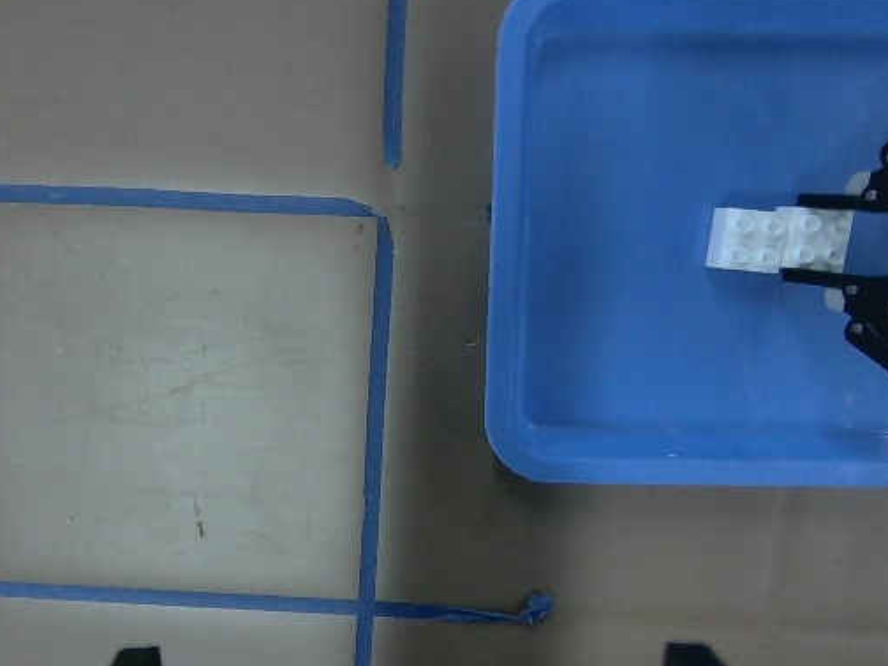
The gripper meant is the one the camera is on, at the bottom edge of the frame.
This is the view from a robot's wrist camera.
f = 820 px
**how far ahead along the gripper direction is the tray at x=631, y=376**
I'd say 31.2 centimeters.

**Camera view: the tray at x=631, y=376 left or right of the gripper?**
My answer: right.

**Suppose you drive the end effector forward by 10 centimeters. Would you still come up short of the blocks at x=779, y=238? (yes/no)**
yes

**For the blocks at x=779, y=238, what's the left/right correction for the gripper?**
Probably 21.1 centimeters right.

